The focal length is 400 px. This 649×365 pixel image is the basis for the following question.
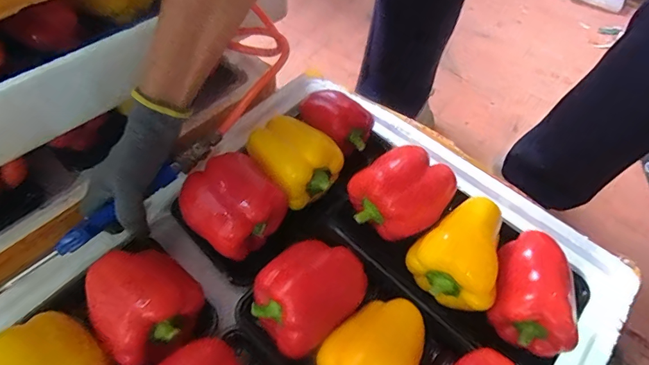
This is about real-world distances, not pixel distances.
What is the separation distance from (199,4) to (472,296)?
0.350 meters

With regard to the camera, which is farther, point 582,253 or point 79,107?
point 582,253

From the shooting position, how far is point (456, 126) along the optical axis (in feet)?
2.772

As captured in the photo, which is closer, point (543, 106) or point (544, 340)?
point (544, 340)

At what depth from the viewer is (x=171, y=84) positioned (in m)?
0.355

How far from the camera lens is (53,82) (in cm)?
34.4

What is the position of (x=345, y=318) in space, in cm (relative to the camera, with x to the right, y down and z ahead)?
(1.8, 11.9, 35.6)

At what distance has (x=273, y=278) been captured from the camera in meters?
0.340

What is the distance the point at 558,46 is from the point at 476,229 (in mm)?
850

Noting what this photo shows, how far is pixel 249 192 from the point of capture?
380 millimetres

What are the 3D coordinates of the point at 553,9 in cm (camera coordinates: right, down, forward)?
(60.9, -46.1, 106.5)

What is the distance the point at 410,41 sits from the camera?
0.605m

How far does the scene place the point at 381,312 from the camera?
13.84 inches

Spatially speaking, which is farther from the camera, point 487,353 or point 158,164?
point 158,164

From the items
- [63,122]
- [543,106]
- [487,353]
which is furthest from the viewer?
[543,106]

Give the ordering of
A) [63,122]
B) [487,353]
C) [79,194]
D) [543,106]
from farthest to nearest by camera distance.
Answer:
[543,106]
[79,194]
[63,122]
[487,353]

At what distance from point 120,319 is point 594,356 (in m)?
0.415

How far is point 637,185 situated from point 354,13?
28.73 inches

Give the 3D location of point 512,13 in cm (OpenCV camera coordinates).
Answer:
(49.9, -44.9, 105.6)

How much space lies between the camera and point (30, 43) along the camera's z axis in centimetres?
37.5

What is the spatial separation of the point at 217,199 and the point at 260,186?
0.043m

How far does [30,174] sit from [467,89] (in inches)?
33.09

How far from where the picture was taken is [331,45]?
95.7 cm
